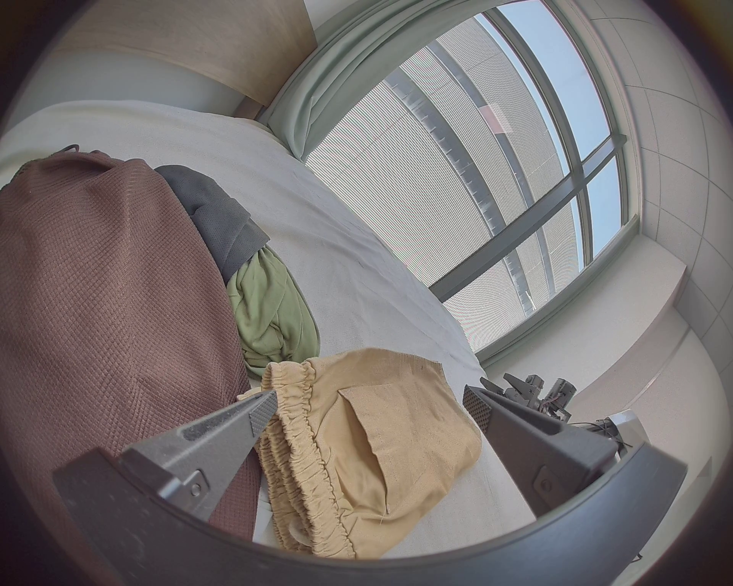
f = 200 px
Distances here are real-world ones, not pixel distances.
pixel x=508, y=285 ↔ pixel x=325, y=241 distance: 163cm.
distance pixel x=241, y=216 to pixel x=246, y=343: 14cm.
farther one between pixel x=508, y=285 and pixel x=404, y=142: Pixel x=508, y=285.
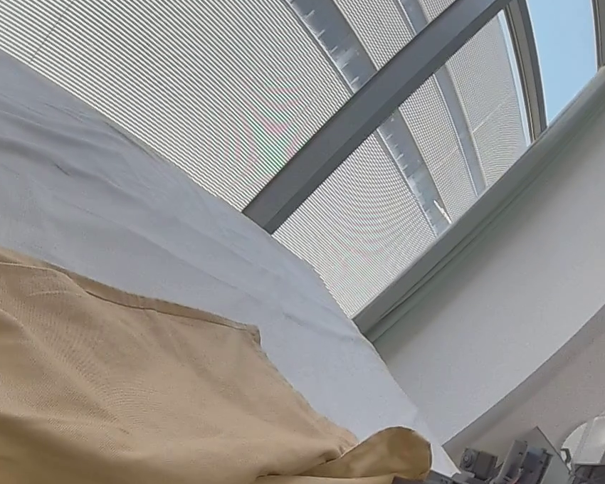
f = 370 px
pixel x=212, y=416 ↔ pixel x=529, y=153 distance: 237cm.
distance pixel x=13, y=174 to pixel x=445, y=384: 210cm.
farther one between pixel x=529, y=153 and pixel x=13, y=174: Pixel x=529, y=153.
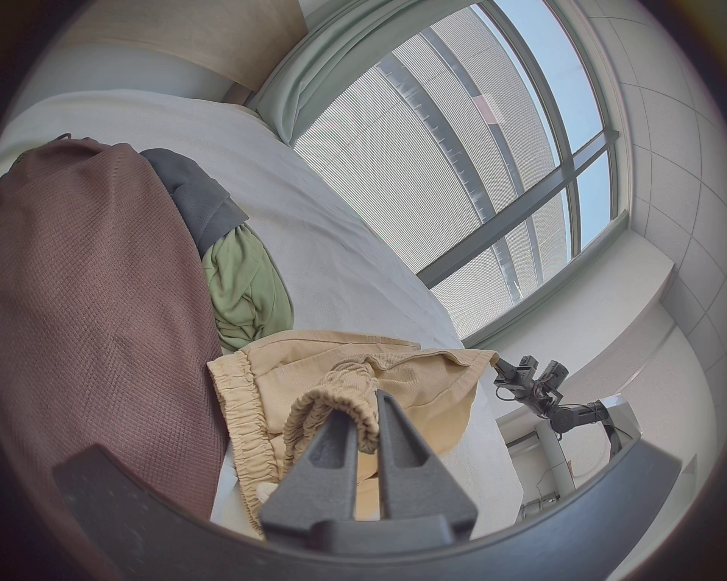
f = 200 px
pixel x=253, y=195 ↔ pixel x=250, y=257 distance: 19cm.
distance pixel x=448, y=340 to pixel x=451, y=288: 71cm.
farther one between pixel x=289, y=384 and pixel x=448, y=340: Pixel x=448, y=340.
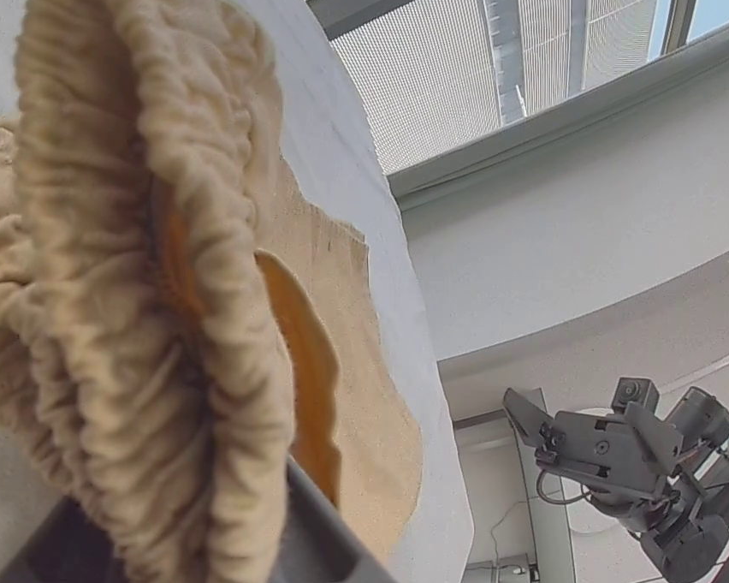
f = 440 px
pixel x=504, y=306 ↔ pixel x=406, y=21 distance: 127cm.
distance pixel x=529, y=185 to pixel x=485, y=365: 94cm.
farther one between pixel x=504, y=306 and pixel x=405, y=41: Pixel x=504, y=306.
